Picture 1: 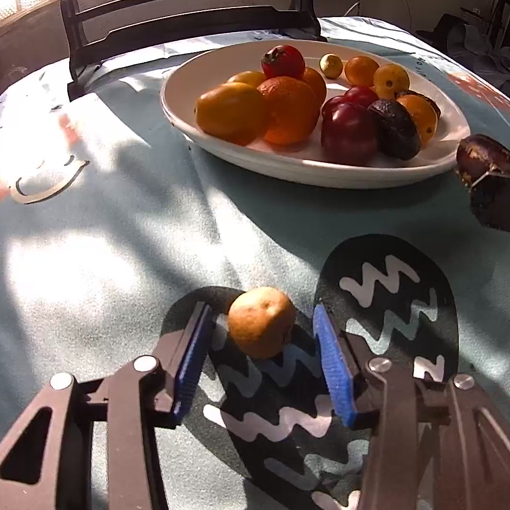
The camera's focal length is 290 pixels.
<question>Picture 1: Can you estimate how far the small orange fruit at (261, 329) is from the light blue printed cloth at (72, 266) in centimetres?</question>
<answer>11.2 centimetres</answer>
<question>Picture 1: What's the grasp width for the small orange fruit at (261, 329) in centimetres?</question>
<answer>2.7 centimetres</answer>
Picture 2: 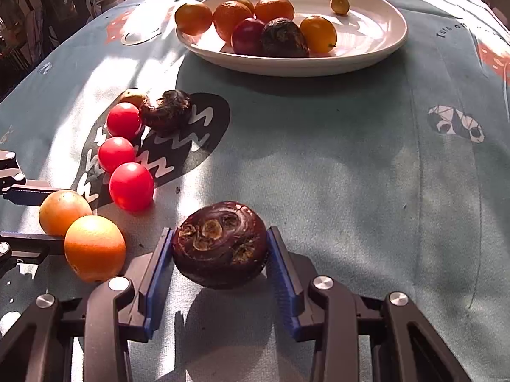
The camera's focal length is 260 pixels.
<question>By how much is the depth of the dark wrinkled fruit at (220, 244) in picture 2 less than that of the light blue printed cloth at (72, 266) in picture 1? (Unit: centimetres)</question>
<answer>3.5 centimetres</answer>
